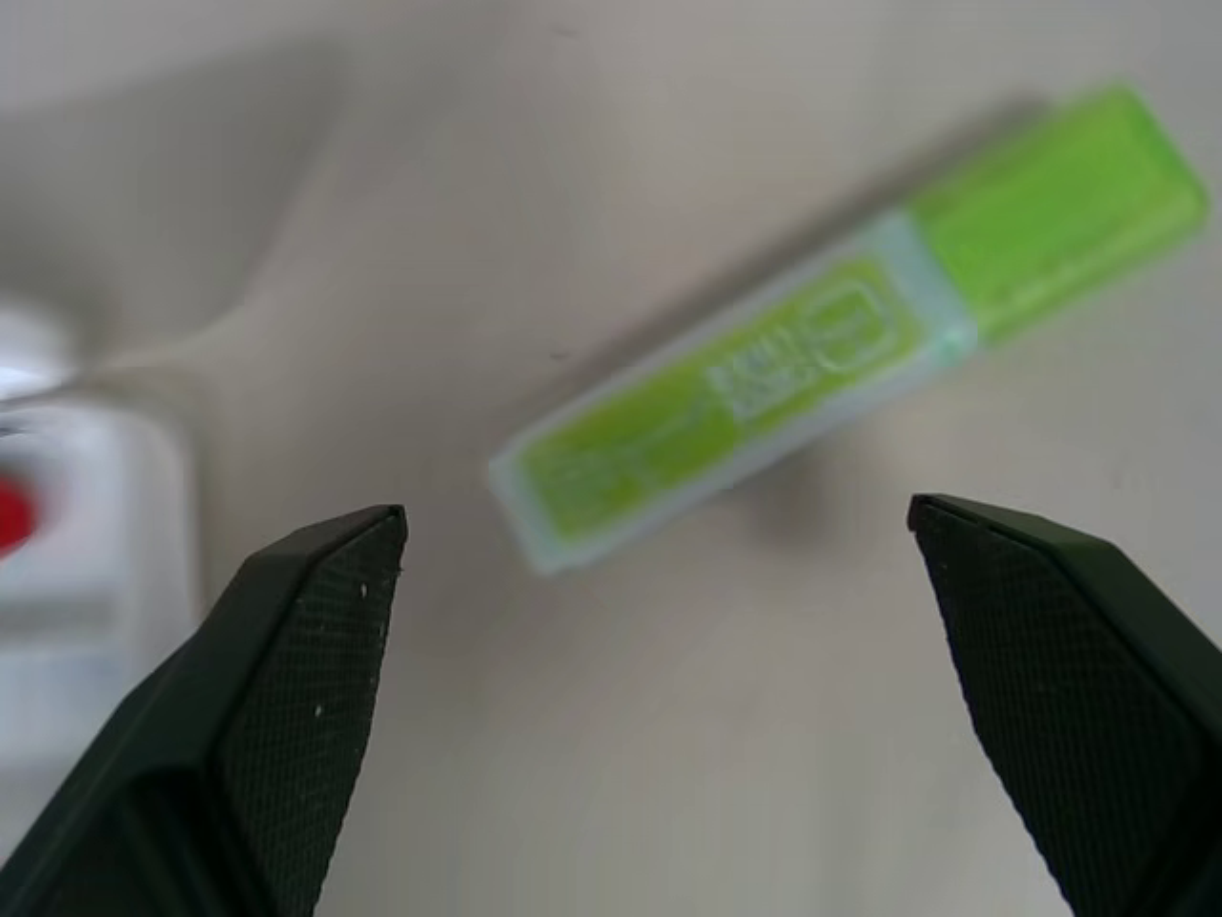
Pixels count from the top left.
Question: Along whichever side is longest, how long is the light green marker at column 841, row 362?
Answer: around 10.4cm

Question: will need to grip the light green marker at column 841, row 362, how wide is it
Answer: around 2.3cm

